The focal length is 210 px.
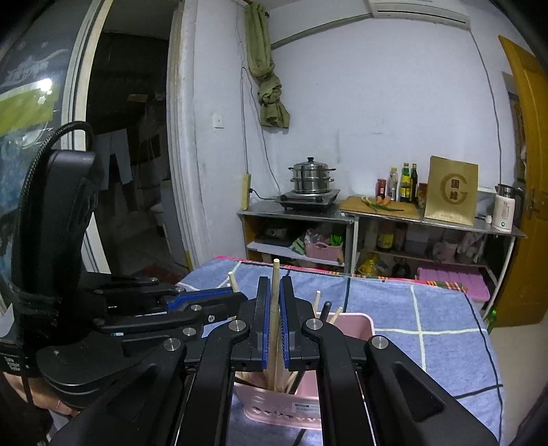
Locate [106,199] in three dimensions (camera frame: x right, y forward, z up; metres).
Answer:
(-2.294, 2.226, 0.427)

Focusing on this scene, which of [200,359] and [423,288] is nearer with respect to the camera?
[200,359]

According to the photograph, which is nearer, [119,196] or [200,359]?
[200,359]

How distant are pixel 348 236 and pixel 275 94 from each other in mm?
1150

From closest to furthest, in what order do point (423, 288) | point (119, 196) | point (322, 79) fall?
point (423, 288) → point (322, 79) → point (119, 196)

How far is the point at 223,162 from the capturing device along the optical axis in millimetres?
1206

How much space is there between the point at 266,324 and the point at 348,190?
1.509 metres

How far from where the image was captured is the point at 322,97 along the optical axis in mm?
1312

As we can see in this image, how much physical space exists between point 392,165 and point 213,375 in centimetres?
151.4

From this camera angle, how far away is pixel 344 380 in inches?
1.95

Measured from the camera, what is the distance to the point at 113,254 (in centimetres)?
232.9

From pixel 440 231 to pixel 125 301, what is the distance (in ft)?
5.171

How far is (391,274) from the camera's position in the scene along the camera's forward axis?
4.338ft

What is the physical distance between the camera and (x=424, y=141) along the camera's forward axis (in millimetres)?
1041

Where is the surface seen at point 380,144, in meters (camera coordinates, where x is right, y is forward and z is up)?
(0.734, 1.225, 0.584)

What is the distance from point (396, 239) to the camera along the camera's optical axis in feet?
4.053

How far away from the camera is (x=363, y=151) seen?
1.300 metres

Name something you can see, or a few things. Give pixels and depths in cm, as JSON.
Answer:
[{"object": "pink holder", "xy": [360, 320], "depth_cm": 21.4}]
